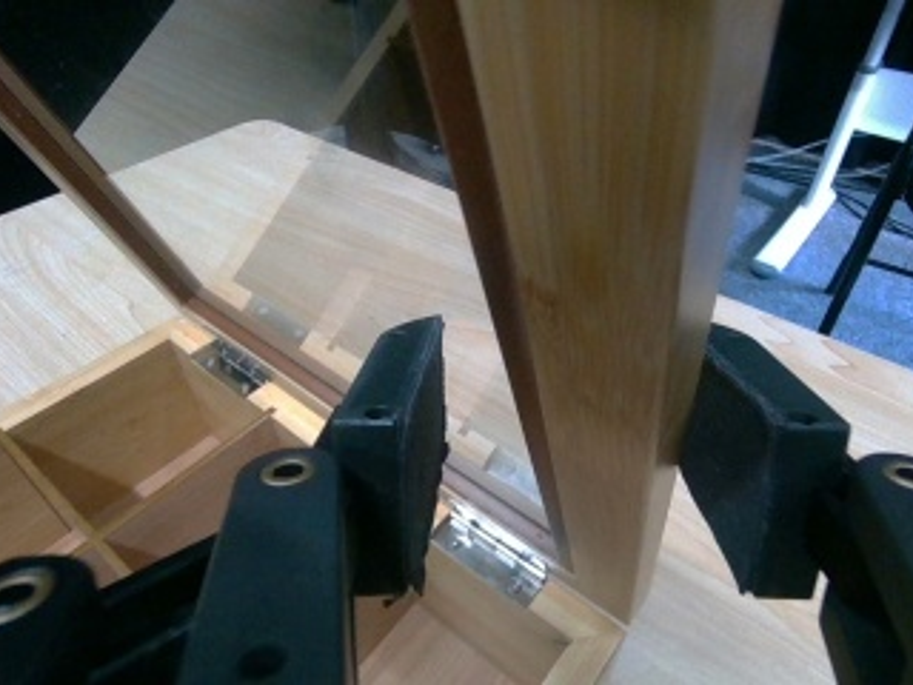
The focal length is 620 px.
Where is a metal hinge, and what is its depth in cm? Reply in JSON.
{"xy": [466, 535], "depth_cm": 20.3}
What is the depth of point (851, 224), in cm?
166.5
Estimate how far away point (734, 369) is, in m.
0.085
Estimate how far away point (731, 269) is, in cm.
150.2
